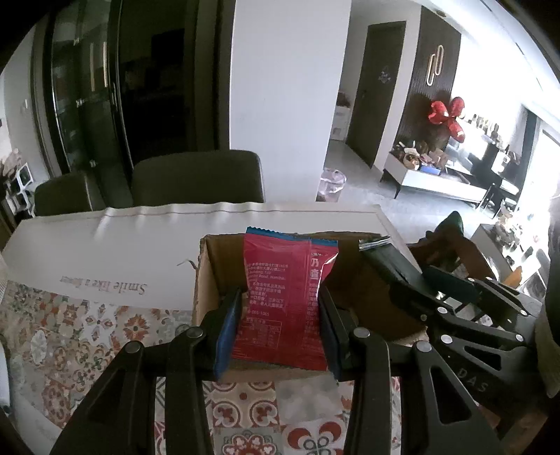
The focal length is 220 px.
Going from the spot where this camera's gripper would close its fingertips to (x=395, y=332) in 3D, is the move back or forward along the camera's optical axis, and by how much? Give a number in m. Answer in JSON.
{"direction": "forward", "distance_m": 0.089}

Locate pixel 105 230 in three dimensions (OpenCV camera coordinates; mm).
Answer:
(-442, -19, 425)

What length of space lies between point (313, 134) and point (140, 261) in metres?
1.142

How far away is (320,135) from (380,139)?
1588 millimetres

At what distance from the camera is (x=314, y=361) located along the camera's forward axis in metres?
0.091

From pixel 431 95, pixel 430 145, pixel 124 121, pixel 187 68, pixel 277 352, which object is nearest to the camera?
pixel 277 352

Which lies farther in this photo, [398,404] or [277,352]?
[398,404]

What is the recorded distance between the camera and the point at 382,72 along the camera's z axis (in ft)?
6.162

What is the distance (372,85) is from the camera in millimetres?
2163

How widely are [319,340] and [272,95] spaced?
1.186 meters

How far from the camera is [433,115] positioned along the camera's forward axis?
1.576 metres

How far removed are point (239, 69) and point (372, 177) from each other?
2033mm

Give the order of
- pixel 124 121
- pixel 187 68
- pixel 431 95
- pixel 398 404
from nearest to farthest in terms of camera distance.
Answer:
1. pixel 398 404
2. pixel 187 68
3. pixel 124 121
4. pixel 431 95

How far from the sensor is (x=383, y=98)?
2022 millimetres

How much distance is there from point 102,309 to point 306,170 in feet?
4.278

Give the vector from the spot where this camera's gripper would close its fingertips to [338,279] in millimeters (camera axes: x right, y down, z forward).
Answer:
(96, 31, 194)

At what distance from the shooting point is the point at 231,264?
0.880 ft

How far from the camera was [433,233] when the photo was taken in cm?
54.8

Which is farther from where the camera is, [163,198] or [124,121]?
[124,121]

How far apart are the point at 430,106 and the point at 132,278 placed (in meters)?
2.785

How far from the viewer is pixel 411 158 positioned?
174.0cm

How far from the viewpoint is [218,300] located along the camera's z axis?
294 mm

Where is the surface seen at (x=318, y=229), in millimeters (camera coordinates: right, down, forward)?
(94, -21, 491)

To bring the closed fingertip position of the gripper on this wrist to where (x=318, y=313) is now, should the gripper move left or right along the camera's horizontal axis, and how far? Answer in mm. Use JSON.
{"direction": "right", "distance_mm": 20}

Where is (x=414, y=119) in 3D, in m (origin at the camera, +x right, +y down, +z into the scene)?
(1.500, -1.299, 1.741)

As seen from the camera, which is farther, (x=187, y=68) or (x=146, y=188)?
(x=187, y=68)

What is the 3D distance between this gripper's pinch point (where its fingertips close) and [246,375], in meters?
0.111
